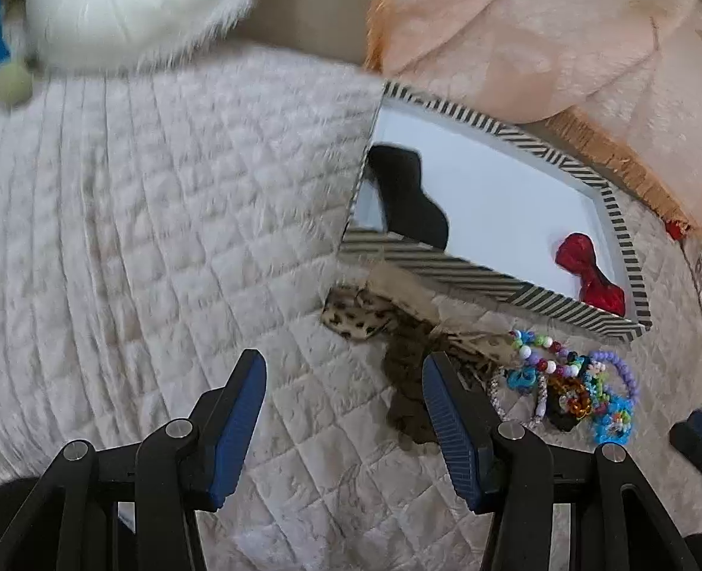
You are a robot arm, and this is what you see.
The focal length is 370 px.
The black bow at (409, 205) is at a depth of 10.7 inches.
When the brown bow at (409, 390) and the peach fringed blanket at (554, 22) are compared by camera distance, the farther is the peach fringed blanket.
The photo places the surface at (309, 232) at a depth of 11.0 inches.
Checking the leopard-print bow at (361, 315) against the red bow at (588, 271), the one with less depth is the leopard-print bow.
The distance between the lens and the striped box at (466, 274) is 10.6 inches.
